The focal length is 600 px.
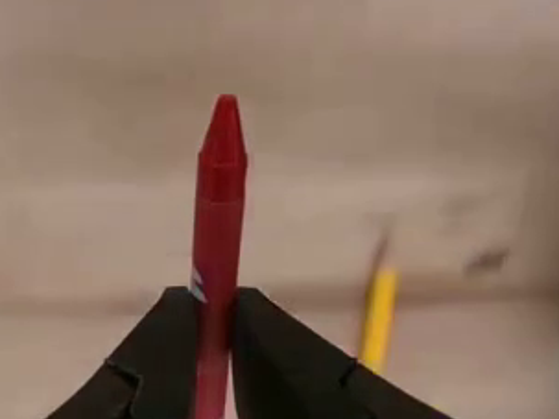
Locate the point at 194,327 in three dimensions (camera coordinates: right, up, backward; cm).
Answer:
(-1.3, -1.7, -8.8)

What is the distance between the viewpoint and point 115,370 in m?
0.070

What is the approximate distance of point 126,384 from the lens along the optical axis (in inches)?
2.62

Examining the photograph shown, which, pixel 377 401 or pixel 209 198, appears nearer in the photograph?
pixel 377 401

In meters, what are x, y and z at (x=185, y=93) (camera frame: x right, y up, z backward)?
(-0.031, 0.038, -0.193)

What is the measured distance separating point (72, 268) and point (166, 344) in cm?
13.9

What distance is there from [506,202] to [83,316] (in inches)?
6.21

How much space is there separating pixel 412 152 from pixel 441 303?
0.203 feet

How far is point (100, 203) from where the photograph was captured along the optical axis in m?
0.200

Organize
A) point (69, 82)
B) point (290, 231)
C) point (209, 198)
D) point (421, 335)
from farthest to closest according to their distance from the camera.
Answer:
point (421, 335) → point (290, 231) → point (69, 82) → point (209, 198)

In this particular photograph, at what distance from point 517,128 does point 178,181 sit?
117 millimetres

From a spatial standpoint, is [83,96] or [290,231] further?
[290,231]

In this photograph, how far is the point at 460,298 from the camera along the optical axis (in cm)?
24.2

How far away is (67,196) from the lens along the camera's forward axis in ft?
0.645

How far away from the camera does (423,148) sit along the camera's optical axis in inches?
8.58

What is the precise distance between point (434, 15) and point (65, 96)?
4.77 inches

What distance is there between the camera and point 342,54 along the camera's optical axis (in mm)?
201

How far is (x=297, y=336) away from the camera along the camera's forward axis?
86 mm

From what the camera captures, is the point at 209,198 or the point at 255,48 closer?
the point at 209,198

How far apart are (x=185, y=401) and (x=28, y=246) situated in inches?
6.10

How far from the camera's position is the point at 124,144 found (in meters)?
0.195

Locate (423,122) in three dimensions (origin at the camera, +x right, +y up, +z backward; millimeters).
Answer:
(47, 29, -215)

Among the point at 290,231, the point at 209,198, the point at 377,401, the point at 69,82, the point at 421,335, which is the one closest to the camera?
the point at 377,401
